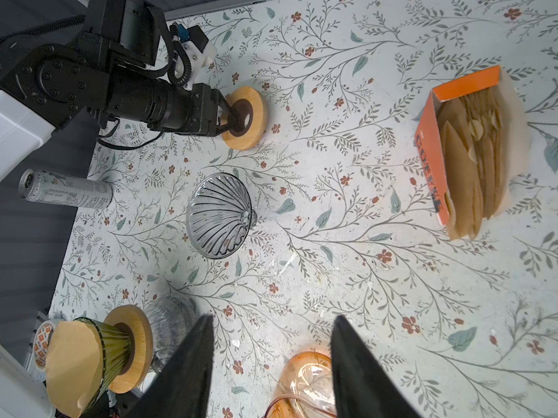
Question: Along the approach vector, what's the offset from the TCP to the coffee filters at (470, 158) (cm)?
Answer: 14.8

Question: What horizontal-and-vertical displacement aligns the gripper with the coffee filters at (470, 158) (cm)? Positive means left and up.
Answer: [-17.7, 0.3]

